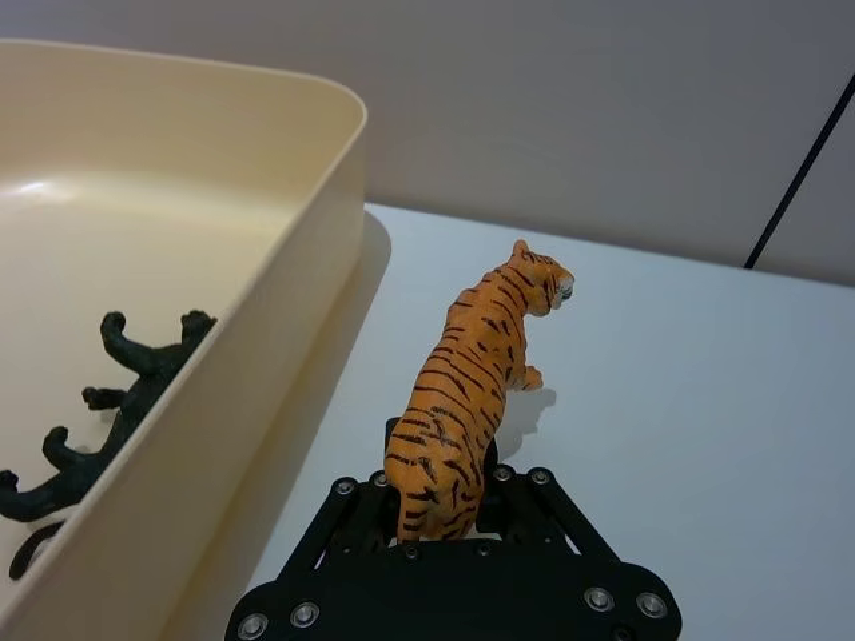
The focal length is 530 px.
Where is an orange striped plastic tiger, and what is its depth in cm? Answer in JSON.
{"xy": [474, 382], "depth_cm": 15.1}
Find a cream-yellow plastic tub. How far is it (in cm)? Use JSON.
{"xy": [317, 247], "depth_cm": 19.5}
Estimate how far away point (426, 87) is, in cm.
27.1
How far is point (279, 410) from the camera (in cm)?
21.4
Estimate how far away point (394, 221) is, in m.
0.310
